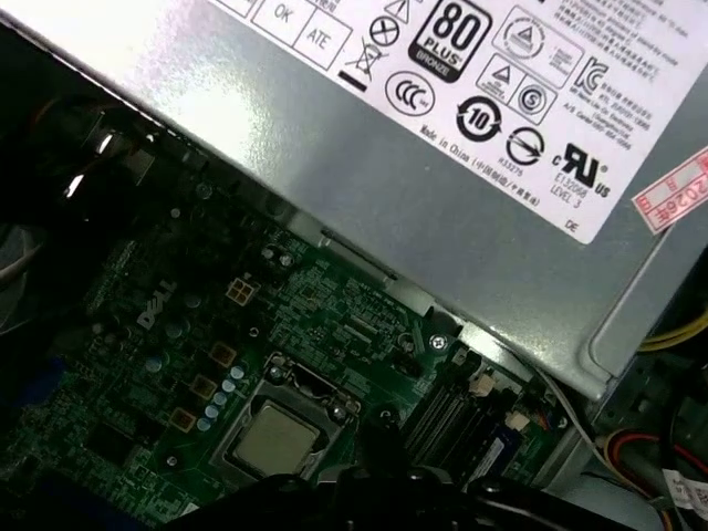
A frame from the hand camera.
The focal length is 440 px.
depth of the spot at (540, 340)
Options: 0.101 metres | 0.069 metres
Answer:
0.069 metres
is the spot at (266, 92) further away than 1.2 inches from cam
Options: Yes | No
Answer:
Yes
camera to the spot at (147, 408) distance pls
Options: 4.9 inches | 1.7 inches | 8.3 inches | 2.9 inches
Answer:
8.3 inches
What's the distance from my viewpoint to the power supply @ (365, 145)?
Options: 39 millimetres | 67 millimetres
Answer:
67 millimetres
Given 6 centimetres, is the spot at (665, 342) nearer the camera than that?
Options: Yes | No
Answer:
No
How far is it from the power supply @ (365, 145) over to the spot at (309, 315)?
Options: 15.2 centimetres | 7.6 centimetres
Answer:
15.2 centimetres
